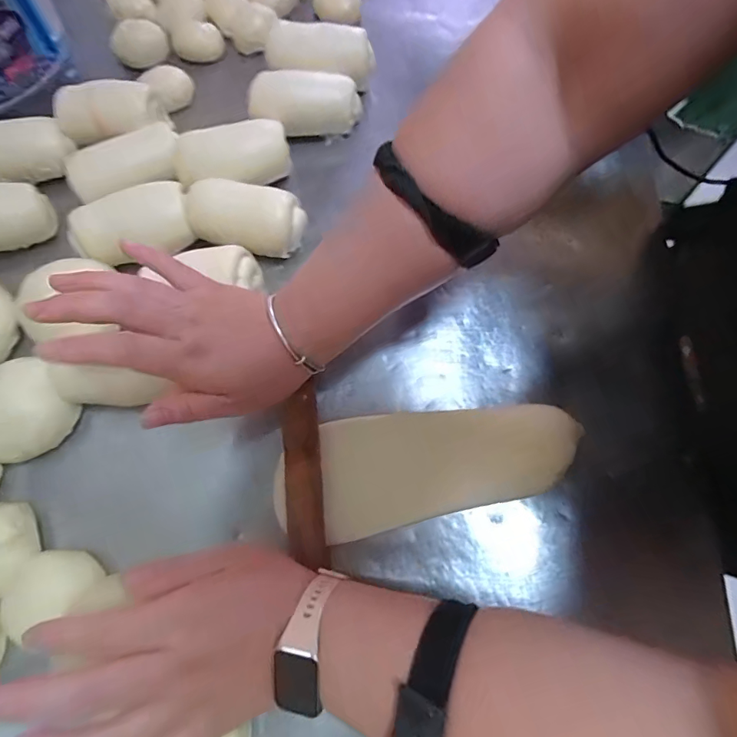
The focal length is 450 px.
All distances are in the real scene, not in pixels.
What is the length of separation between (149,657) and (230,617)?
3.9 cm

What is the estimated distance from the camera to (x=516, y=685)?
0.18 metres

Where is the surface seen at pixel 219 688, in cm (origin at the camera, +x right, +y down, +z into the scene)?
(-7.6, 16.2, 22.9)

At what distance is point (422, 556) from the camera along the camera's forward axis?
32.8cm

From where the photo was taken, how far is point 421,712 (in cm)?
19.0

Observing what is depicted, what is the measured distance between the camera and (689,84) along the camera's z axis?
207 mm

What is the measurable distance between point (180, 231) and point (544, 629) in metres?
0.38

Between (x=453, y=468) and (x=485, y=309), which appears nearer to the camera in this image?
(x=453, y=468)

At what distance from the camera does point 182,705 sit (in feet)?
0.73

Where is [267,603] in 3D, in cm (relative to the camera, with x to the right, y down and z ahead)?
(-5.5, 12.8, 24.6)

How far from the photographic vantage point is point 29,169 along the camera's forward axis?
408mm

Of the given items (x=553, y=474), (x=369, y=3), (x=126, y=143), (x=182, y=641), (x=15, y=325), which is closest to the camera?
(x=182, y=641)

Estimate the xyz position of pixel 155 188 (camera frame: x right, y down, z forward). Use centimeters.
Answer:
(-18.0, -15.2, 38.2)

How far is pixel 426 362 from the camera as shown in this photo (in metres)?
0.37

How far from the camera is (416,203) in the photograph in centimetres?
24.7

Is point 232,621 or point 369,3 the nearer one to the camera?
point 232,621

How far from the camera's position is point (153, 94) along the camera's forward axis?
0.42m

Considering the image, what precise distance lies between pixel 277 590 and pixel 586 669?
6.14 inches

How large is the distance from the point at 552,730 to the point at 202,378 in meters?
0.23

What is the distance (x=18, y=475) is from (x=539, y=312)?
0.43m

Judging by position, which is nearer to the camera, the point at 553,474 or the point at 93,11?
the point at 553,474

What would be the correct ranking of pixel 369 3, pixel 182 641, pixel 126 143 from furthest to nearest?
pixel 369 3 → pixel 126 143 → pixel 182 641

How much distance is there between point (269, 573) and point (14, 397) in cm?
22.7
